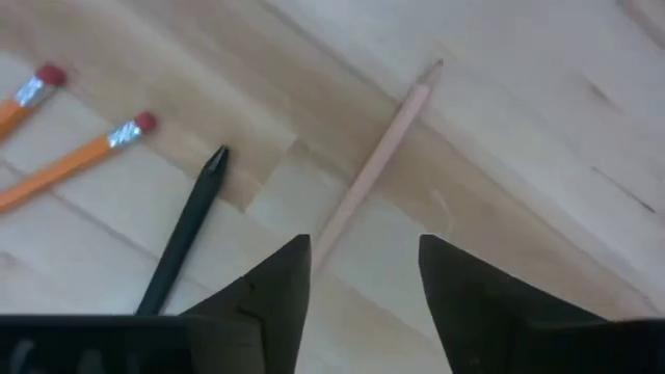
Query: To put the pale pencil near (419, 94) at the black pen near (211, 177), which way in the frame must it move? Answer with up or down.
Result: down
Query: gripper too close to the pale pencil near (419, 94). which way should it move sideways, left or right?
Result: left
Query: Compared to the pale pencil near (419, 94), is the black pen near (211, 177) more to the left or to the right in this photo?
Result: left
